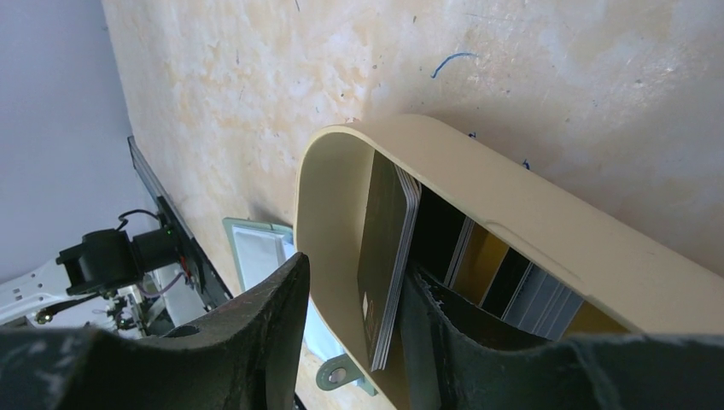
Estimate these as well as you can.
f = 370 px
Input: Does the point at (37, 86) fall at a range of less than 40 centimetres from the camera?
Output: No
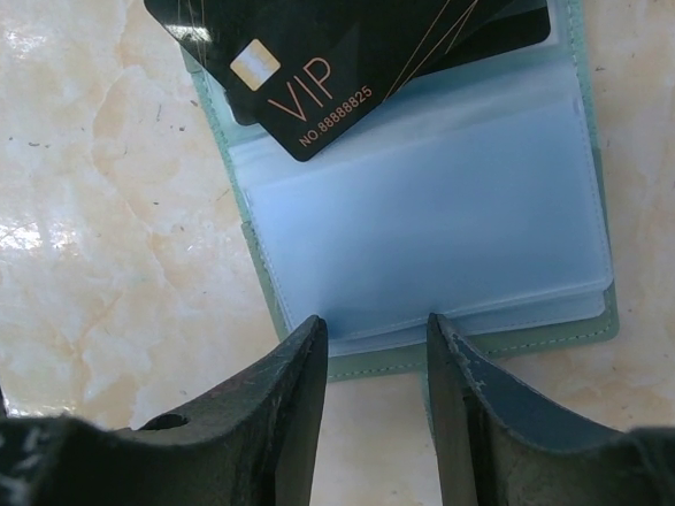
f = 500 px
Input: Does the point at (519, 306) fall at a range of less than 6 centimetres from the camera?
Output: No
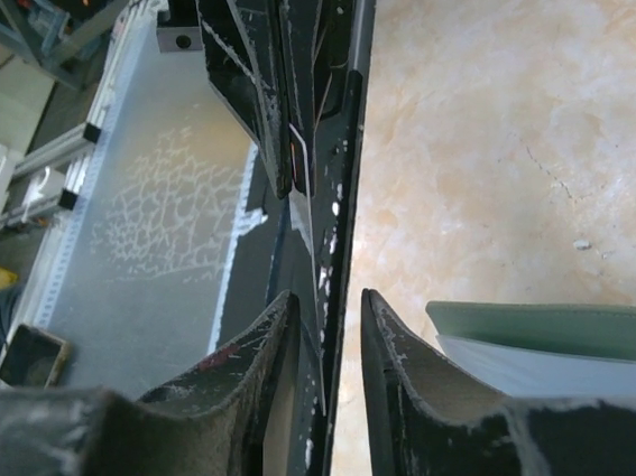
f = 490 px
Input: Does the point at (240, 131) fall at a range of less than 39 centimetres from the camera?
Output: No
